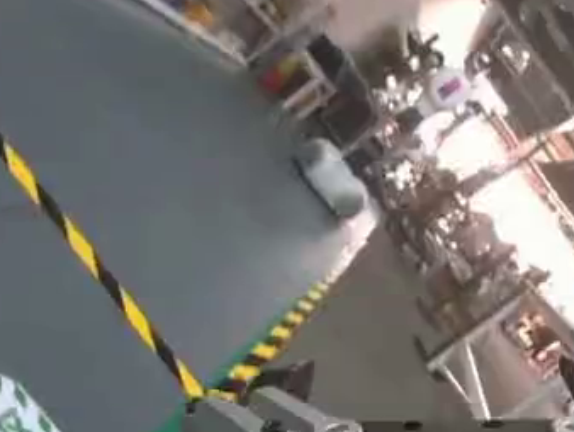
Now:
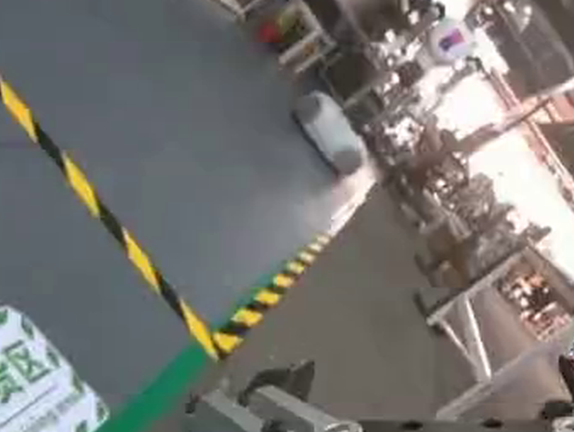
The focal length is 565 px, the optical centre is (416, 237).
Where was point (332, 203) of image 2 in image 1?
[331, 249]
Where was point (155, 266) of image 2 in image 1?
[152, 325]
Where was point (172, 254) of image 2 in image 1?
[169, 311]
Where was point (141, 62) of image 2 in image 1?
[145, 117]
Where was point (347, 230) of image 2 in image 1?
[347, 276]
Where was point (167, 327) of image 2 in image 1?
[162, 388]
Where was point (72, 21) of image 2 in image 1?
[78, 82]
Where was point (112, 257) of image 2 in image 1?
[109, 319]
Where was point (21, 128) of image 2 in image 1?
[24, 191]
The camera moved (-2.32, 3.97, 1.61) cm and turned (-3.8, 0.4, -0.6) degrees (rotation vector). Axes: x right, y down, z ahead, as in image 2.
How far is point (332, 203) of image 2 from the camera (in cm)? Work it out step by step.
Same point in image 1: (331, 249)
Lens distortion: small
Without the rotation = (331, 249) rotated by (3.8, -0.4, 0.6) degrees = (327, 211)
Parallax in y = 211 − 203 = 8 px, too small to triangulate
Estimated depth ≈ 328.8 cm
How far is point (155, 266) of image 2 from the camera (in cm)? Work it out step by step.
Same point in image 1: (152, 325)
Lens distortion: small
Without the rotation = (152, 325) rotated by (3.8, -0.4, 0.6) degrees = (149, 284)
Parallax in y = 284 − 266 = 18 px
Pixels from centre = 284 − 237 = 47 px
Depth = (focal length × move down − pixels from centre × move ahead) ÷ parallax = (565 × 3.97 − 47 × 1.61) ÷ 18 = (2243.05 − 75.67) ÷ 18 = 2167.38 ÷ 18 = 120.4 cm
